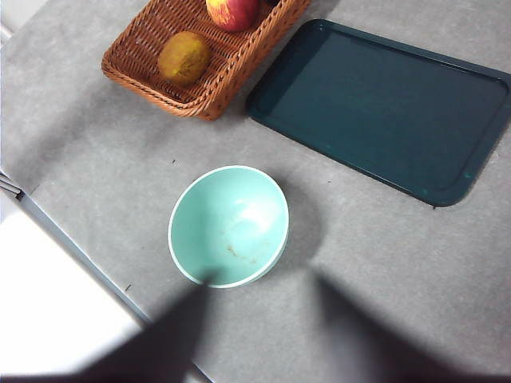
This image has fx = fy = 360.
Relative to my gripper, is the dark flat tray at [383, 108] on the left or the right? Right
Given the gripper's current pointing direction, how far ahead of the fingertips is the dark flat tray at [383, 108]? 29.8 centimetres
